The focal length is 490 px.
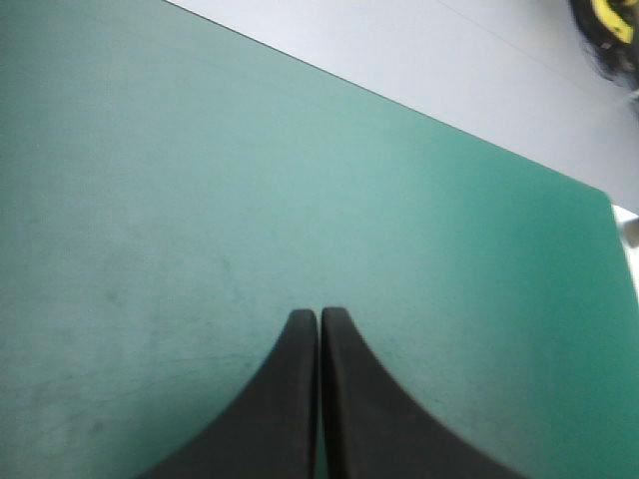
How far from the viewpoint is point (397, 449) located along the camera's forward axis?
0.06 meters

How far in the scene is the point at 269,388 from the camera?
8.2cm

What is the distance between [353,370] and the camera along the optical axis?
0.09 m

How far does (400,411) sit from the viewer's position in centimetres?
7.6

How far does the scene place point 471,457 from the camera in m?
0.06

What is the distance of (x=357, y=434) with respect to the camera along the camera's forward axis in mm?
68

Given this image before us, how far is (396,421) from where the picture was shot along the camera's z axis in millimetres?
72

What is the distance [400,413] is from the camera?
0.07 meters

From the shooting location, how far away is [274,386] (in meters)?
0.08
